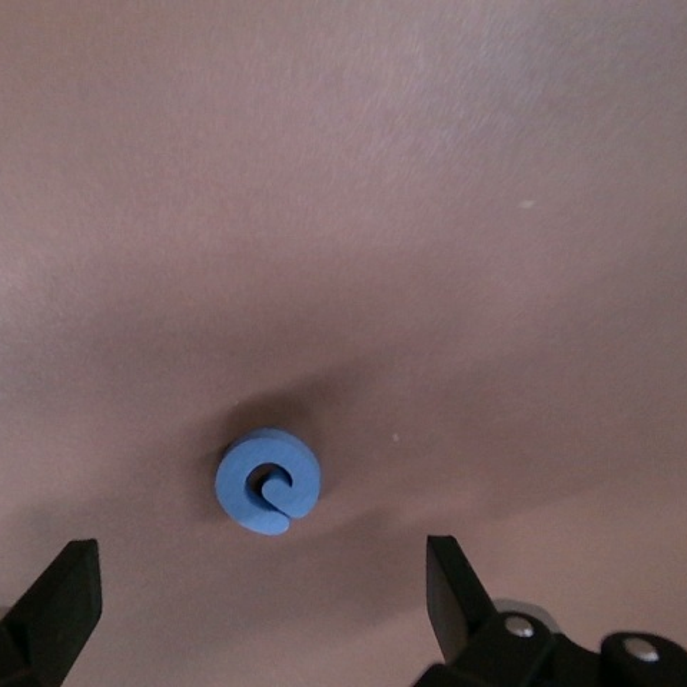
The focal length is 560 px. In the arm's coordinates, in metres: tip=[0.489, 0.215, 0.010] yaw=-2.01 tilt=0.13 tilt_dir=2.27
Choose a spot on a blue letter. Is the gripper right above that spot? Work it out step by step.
Blue letter: at (268, 483)
Where the gripper would land: (266, 531)
Gap right in the image ≈ 0.001 m
Gap up in the image ≈ 0.017 m
Image right, in the arm's axes = (cos(yaw), sin(yaw)) = (cos(-2.01), sin(-2.01)) = (-0.425, -0.905)
Image up, in the arm's axes = (-sin(yaw), cos(yaw)) = (0.905, -0.425)
Move = gap right × image right + gap up × image up = 0.001 × (-0.425, -0.905) + 0.017 × (0.905, -0.425) = (0.015, -0.008) m
New position = tip + move = (0.489, 0.215) + (0.015, -0.008) = (0.504, 0.207) m
Length of the move = √(0.015² + (-0.008)²) = 0.017 m
Lined up (within 0.02 m)? 0.017 < 0.02, so yes
